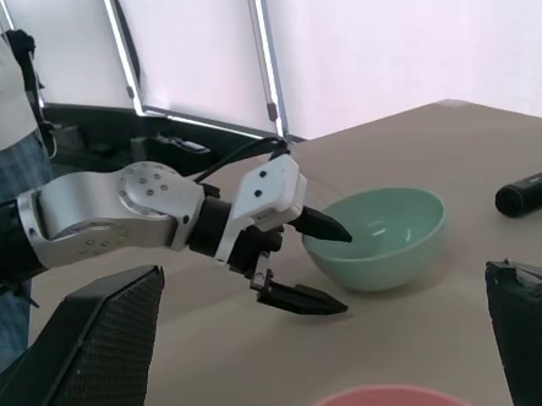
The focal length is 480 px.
What's the depth to the point at (x=251, y=250)? (in centimetres) Round it. Spell it out. -> thirty-eight centimetres
What's the depth of the point at (x=61, y=232) in this frame? (in centimetres) Round it. Spell it out. -> thirty-three centimetres
In this photo, does the point at (x=3, y=80) lie less than 160 centimetres from the point the shot was taken from? Answer yes or no. -> yes
From where the camera stands, is the point at (x=16, y=179) or the point at (x=241, y=263) closer? -> the point at (x=241, y=263)
Which is at a greater distance from the camera, the point at (x=154, y=226) or the point at (x=127, y=276)? -> the point at (x=154, y=226)
I want to know how far the point at (x=61, y=232) is from the point at (x=154, y=226). (in centimetres) Round it. Spell it out. -> six centimetres
